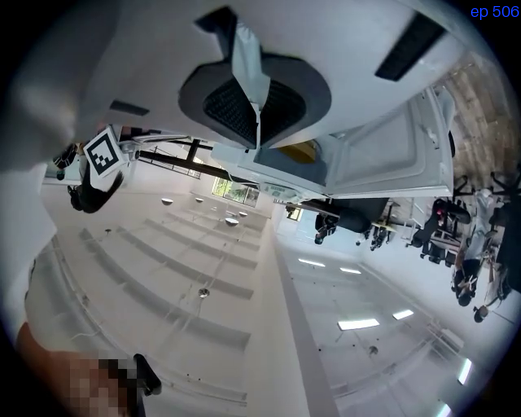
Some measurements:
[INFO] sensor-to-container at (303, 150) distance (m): 0.47
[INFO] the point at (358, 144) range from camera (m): 0.28
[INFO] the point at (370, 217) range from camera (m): 0.84
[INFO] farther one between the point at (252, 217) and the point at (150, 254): point at (252, 217)
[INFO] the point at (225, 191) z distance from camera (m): 6.37
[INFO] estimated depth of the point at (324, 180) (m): 0.44
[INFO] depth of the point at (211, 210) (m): 6.71
